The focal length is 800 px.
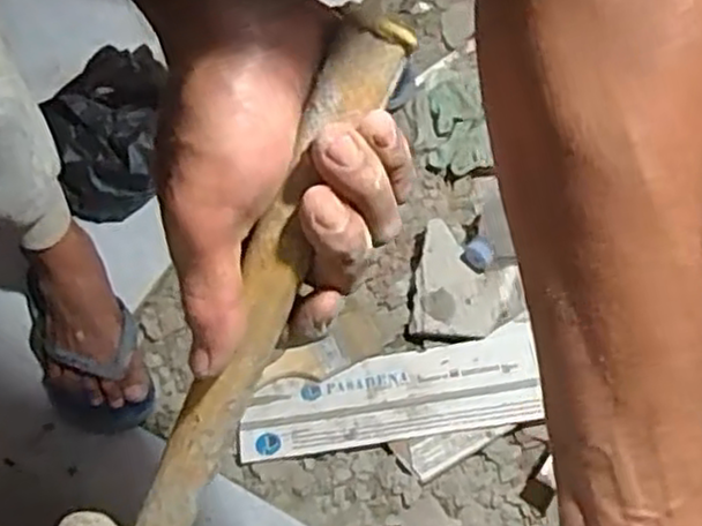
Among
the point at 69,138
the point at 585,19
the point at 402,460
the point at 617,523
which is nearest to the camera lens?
the point at 585,19

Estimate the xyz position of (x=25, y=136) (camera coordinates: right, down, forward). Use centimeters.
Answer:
(-29.7, -11.5, 75.9)

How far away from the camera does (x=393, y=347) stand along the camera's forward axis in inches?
38.72

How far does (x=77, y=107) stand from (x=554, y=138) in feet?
2.756

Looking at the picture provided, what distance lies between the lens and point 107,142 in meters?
1.010

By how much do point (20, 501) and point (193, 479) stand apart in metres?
0.671

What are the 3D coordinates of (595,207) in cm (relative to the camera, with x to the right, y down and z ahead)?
(8.2, -1.9, 26.7)

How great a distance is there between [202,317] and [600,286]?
14.3 cm

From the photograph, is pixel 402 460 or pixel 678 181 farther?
pixel 402 460

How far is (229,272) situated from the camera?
11.76 inches

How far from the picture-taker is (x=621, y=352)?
0.908ft

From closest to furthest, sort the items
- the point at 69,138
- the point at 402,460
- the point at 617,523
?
the point at 617,523, the point at 402,460, the point at 69,138

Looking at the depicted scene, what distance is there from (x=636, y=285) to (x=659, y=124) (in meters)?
0.054

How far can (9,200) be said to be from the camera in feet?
2.590

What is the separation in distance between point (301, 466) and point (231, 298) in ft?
2.147

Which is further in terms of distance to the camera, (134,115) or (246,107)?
(134,115)

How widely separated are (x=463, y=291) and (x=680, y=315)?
67.6 centimetres

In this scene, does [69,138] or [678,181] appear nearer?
[678,181]

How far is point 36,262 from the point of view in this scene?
0.914 metres

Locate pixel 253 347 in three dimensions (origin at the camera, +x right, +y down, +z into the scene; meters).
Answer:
(-0.038, 0.034, 0.319)

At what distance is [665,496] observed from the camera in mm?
287

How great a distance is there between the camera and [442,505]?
0.881m

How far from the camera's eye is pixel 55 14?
118.1 cm
